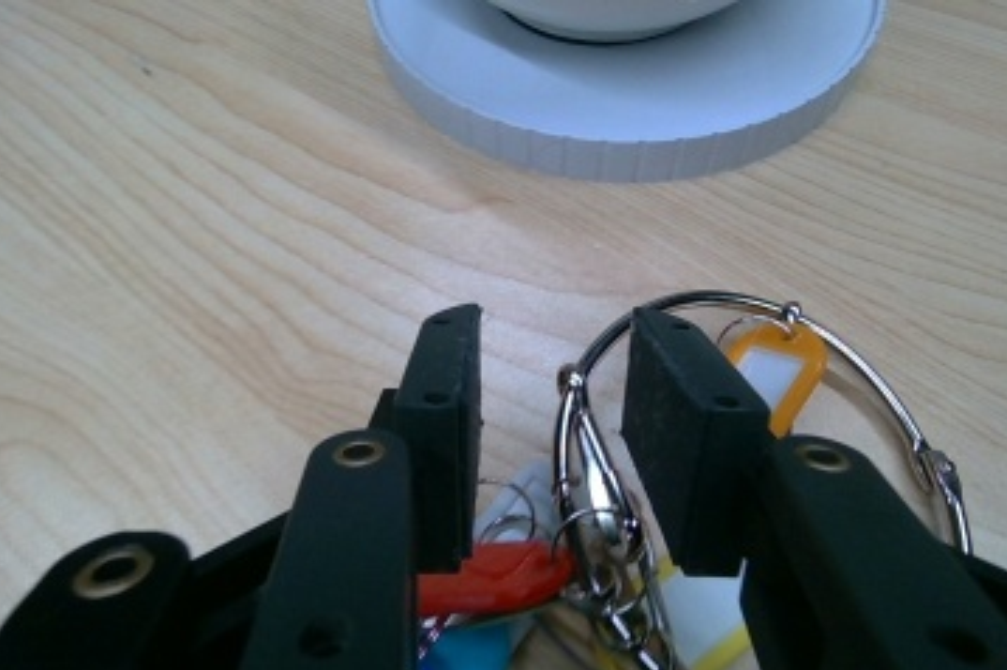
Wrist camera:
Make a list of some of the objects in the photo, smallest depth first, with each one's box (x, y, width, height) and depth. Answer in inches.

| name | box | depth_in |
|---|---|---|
| red key tag | [416, 541, 158, 76] | 4.5 |
| metal key ring | [563, 290, 410, 265] | 5.1 |
| metal key ring | [478, 479, 59, 64] | 5.2 |
| yellow key tag | [729, 324, 98, 112] | 5.2 |
| white round base | [368, 0, 518, 183] | 6.8 |

